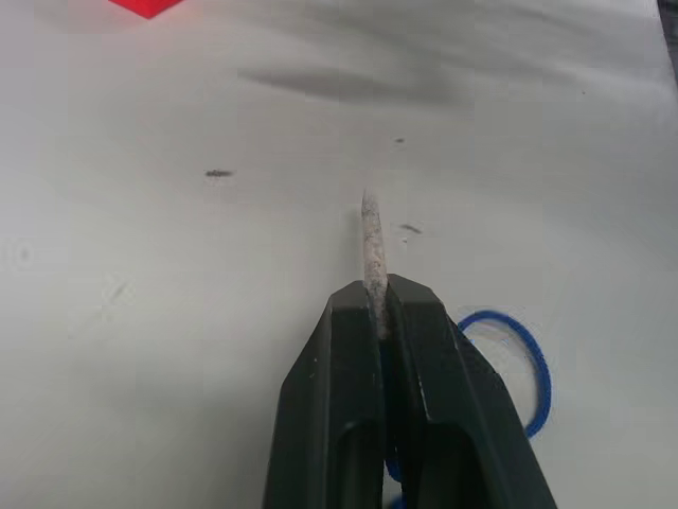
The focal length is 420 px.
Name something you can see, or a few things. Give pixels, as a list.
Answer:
- thin dark blue lace (545, 382)

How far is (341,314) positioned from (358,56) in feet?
0.48

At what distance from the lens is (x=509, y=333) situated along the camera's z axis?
0.377 ft

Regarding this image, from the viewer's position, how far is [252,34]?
182 millimetres

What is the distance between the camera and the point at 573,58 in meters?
0.20

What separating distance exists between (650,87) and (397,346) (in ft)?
0.70

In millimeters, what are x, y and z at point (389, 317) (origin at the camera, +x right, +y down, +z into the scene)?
(9, 12, 79)

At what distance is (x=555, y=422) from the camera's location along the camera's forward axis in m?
0.10

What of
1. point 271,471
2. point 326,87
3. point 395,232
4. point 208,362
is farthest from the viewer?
point 326,87

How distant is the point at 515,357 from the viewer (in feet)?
0.37

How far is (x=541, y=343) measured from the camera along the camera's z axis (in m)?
0.11

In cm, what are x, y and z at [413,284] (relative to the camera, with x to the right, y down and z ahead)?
(1.5, 0.6, 8.7)

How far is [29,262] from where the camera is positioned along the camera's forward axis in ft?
0.37

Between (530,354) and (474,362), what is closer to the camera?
(474,362)

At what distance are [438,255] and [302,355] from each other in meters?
0.07

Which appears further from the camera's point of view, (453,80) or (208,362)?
(453,80)

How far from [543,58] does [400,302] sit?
7.33 inches

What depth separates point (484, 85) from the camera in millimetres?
182
